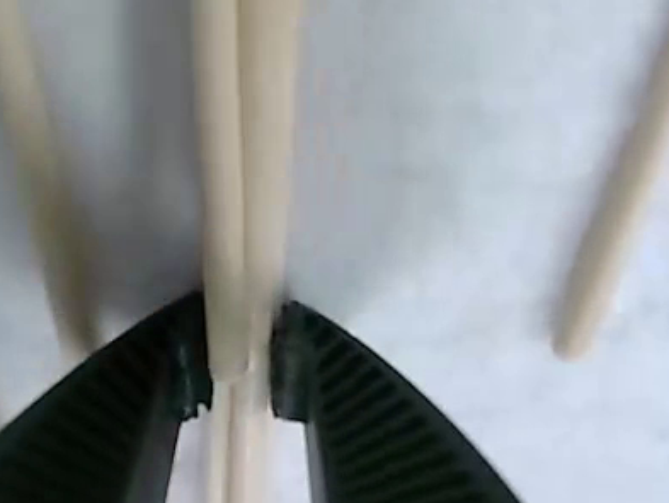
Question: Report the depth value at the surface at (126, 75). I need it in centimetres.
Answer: 11.8 centimetres

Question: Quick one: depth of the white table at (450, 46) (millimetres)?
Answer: 117 millimetres

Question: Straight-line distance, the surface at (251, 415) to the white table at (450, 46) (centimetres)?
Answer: 7.6 centimetres

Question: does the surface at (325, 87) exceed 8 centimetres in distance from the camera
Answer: Yep

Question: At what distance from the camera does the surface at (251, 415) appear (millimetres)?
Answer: 146 millimetres

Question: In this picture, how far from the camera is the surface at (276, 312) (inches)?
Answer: 5.3 inches

